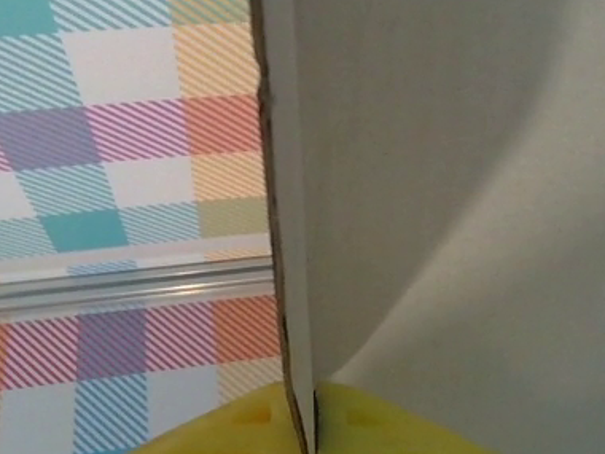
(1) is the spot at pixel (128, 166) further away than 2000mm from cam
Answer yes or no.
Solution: No.
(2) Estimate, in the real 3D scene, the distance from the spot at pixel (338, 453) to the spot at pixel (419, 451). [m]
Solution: ~0.009m.
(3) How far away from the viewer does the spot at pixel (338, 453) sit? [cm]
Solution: ~7.3cm.
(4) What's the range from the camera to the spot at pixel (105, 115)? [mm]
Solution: ~574mm.
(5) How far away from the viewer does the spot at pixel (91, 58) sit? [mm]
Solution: ~510mm.
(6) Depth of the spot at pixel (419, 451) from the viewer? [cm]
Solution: ~7.3cm.
